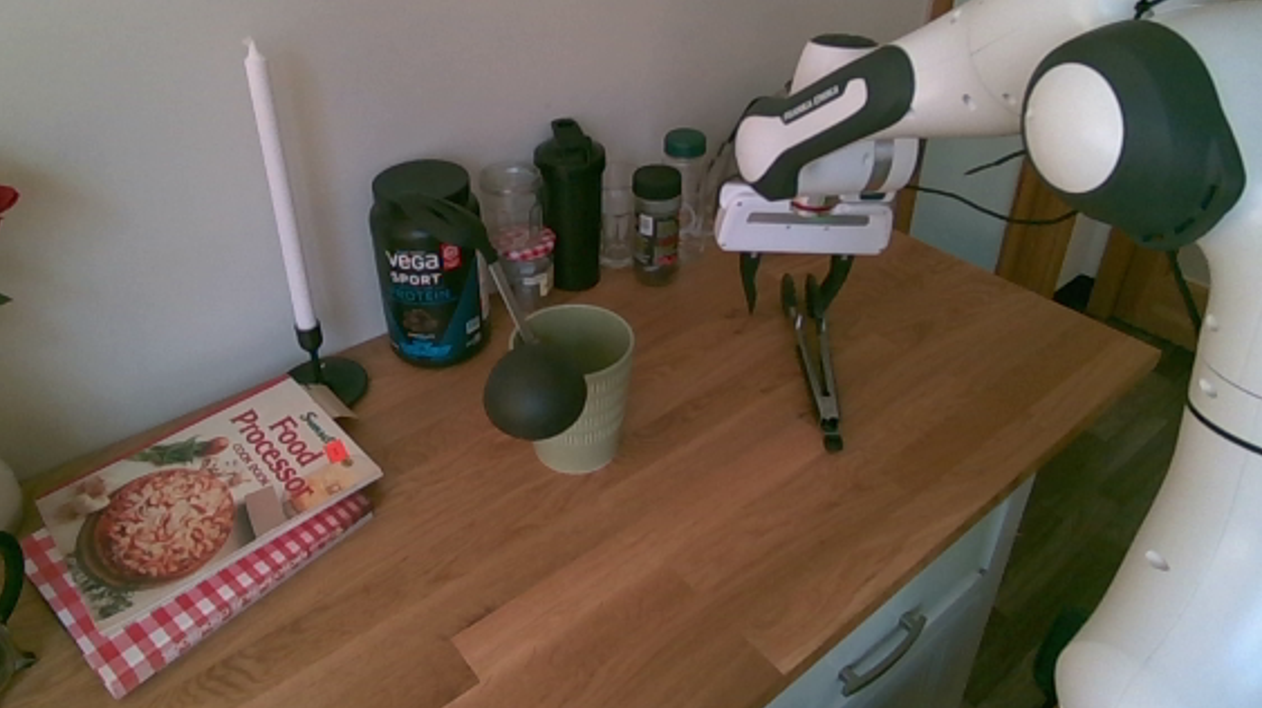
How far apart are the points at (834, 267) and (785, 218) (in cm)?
9.9
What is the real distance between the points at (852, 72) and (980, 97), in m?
0.11
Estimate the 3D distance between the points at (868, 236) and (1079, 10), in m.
0.51
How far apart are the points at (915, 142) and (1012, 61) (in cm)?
26.1
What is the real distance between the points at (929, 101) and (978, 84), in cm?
4.2
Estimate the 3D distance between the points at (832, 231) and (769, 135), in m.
0.25
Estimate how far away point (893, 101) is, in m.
0.66
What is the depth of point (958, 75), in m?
0.62
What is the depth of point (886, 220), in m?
0.99
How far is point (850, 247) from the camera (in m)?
1.02
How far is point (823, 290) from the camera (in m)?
1.07
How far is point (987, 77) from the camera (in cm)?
59.3
